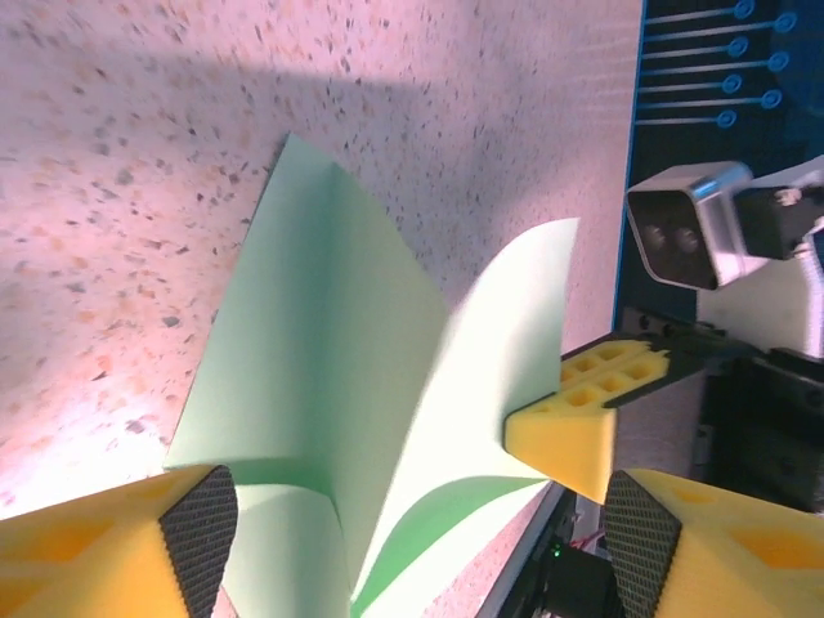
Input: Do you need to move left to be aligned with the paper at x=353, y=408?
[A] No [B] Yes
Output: [B] Yes
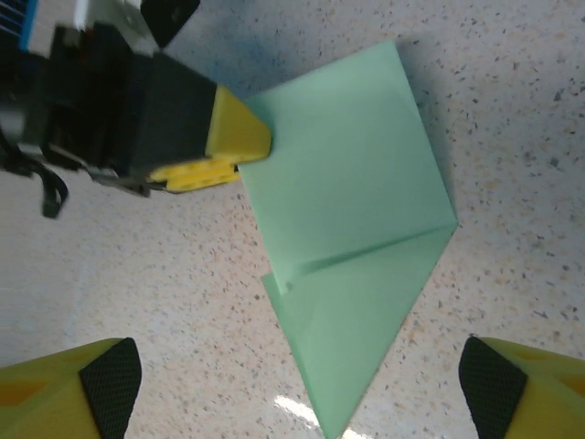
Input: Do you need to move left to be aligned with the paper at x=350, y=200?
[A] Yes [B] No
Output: [B] No
